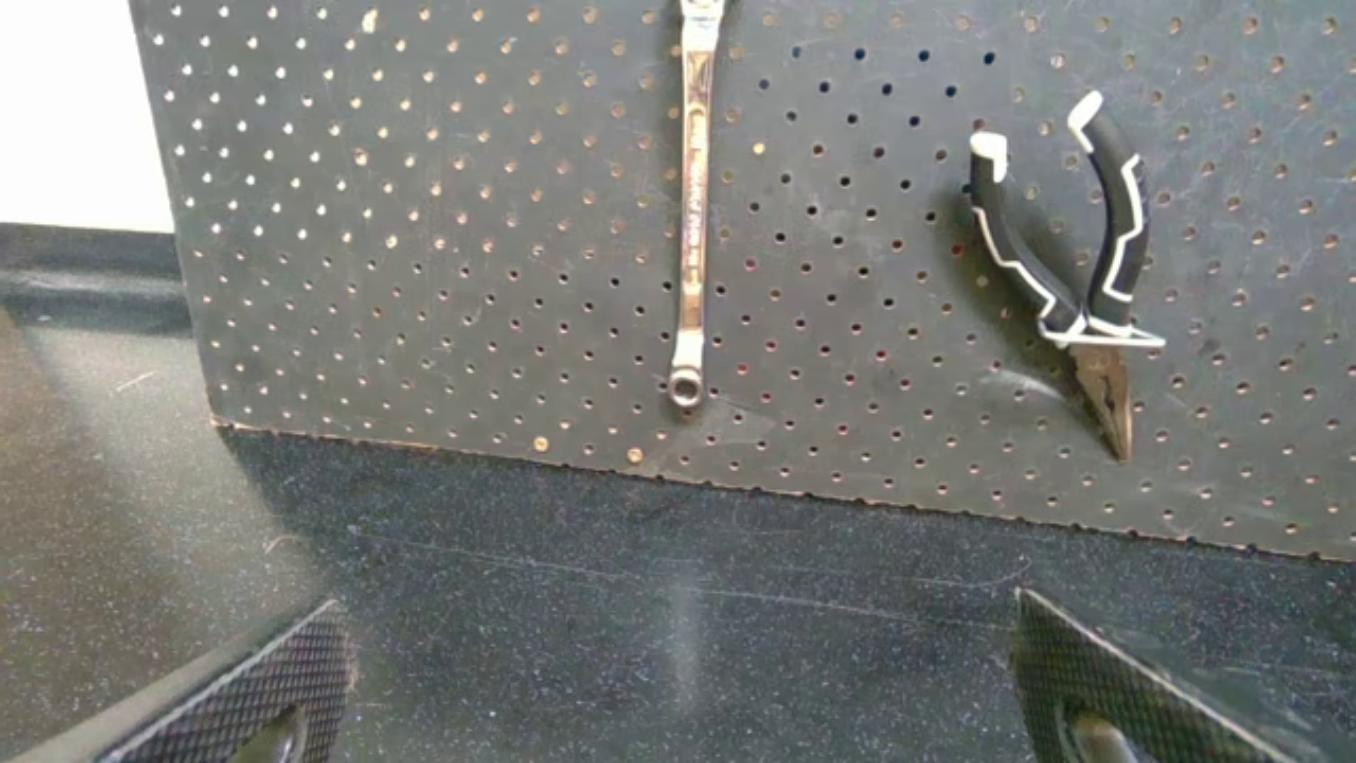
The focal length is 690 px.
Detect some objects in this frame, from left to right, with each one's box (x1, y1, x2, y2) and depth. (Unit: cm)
black perforated board: [133, 0, 1356, 557], 34.4 cm
silver metal wrench: [667, 0, 725, 409], 31.4 cm
black and white pliers: [970, 91, 1163, 462], 29.1 cm

